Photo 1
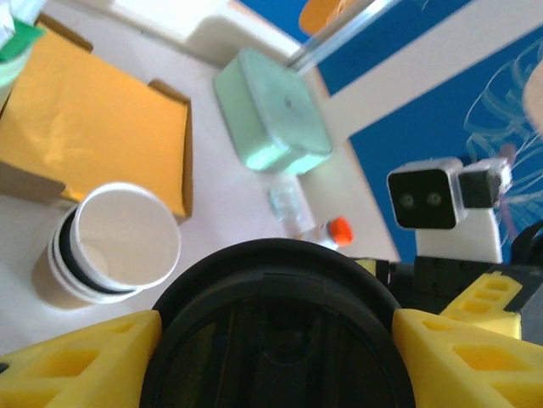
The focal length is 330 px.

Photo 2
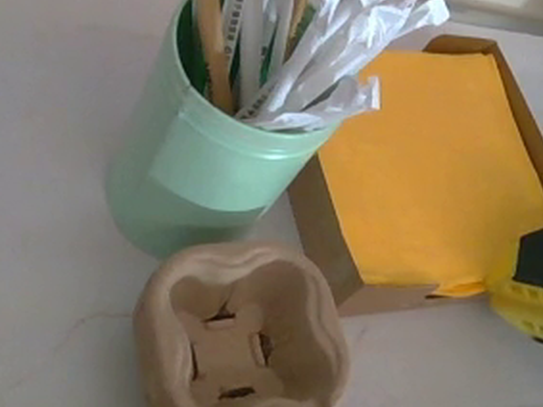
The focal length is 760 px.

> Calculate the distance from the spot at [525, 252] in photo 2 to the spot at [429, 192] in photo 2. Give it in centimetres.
7.8 centimetres
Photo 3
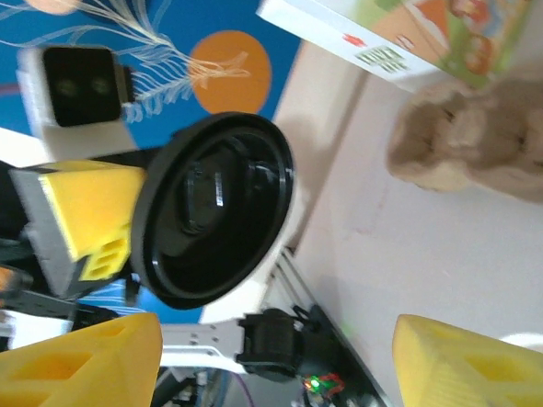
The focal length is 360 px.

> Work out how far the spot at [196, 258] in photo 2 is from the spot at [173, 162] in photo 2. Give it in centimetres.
5.3 centimetres
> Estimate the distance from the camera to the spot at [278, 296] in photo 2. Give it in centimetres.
43.7 centimetres
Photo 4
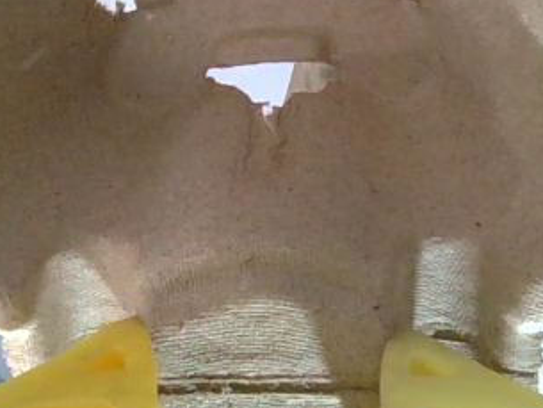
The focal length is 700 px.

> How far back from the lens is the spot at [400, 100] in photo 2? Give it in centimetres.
57.8 centimetres
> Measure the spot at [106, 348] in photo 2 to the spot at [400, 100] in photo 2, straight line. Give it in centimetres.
28.7 centimetres
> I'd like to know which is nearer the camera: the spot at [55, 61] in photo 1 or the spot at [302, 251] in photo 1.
The spot at [302, 251] in photo 1
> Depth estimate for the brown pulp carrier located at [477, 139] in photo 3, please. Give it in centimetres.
31.2 centimetres
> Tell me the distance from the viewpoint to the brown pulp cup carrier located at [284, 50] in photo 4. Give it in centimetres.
10.8 centimetres
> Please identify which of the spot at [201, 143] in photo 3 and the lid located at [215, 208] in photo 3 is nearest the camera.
The spot at [201, 143] in photo 3
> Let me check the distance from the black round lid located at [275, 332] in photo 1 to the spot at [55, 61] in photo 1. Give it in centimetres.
42.6 centimetres
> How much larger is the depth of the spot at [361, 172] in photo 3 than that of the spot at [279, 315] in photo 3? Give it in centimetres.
11.1 centimetres
